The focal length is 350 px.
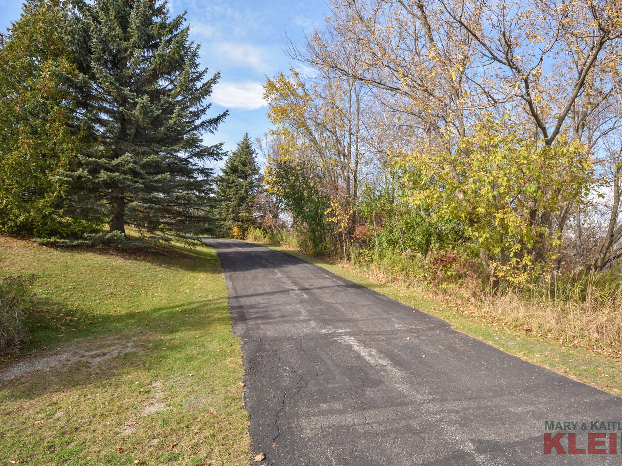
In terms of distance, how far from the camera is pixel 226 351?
17.6 feet

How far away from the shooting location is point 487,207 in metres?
7.15

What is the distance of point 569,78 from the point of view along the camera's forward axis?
9246 mm

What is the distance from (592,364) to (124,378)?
6.30m

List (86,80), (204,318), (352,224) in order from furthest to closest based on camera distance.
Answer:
(352,224), (86,80), (204,318)

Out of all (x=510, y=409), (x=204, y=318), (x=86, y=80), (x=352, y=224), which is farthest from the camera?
(x=352, y=224)

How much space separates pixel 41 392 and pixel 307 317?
4.40 m

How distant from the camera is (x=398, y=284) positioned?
10512 mm

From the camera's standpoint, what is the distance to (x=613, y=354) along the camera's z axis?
5.12 meters

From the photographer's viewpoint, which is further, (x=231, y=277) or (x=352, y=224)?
(x=352, y=224)

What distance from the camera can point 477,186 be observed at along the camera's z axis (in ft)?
23.8

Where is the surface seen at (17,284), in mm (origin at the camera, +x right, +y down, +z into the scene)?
(-5154, 908, 5984)

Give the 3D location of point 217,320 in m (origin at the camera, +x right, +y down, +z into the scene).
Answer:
(-1.94, 1.81, 7.10)

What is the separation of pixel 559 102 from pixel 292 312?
870cm

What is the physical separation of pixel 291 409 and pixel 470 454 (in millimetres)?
1713

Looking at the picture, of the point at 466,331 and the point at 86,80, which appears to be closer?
the point at 466,331

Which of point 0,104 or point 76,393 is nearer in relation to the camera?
point 76,393

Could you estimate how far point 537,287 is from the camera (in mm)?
7288

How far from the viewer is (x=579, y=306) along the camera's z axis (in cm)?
642

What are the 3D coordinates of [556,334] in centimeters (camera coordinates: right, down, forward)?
(412, 170, 587)

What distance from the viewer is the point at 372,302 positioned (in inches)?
327

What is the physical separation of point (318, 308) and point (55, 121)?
428 inches

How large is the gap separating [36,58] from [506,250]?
52.0ft
